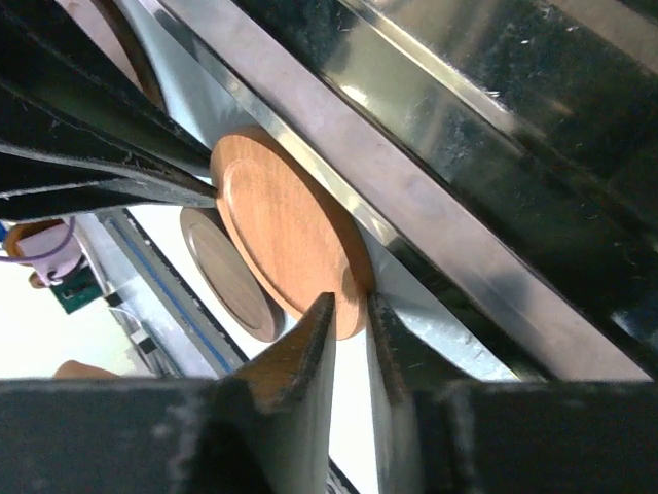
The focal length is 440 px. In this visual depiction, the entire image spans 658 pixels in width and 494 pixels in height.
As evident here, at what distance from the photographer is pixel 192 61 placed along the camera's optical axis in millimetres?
164

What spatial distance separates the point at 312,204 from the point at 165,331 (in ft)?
1.802

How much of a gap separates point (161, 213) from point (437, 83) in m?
0.265

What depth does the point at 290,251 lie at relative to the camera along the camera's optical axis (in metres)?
0.166

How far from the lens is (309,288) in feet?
0.558

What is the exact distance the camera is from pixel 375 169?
10.8cm

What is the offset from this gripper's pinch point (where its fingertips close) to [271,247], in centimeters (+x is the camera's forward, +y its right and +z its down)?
(2.8, -3.0, -1.8)

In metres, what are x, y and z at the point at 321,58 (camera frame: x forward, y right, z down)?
(0.110, -0.002, -0.047)

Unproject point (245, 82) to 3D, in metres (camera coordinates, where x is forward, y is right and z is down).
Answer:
(0.124, -0.023, -0.045)

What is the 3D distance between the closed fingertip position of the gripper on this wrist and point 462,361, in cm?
4.1

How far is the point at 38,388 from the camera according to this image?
0.117 ft

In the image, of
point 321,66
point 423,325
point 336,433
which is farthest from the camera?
point 336,433

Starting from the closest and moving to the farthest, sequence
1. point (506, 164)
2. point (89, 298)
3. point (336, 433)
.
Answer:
point (506, 164) → point (336, 433) → point (89, 298)

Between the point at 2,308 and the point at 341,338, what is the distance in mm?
1304

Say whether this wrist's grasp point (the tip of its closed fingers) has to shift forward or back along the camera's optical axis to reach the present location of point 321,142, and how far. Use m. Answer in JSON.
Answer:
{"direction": "back", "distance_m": 0.036}

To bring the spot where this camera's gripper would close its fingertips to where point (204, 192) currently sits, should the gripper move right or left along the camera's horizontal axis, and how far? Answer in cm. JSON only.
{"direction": "left", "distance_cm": 5.7}

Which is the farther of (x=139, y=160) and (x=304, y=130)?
(x=139, y=160)

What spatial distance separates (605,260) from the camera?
3.10 inches

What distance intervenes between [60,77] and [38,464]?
13.6 centimetres

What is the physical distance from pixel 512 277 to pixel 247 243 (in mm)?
127

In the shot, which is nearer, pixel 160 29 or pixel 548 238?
pixel 548 238

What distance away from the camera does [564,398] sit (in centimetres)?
3.3

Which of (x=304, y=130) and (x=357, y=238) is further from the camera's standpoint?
(x=357, y=238)

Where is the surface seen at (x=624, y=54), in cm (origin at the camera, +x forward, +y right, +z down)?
(6.1, 4.3, -2.8)

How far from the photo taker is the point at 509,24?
0.234 ft

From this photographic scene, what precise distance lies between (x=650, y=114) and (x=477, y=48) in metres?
0.030

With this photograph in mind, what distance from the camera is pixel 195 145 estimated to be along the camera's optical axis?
0.178 metres
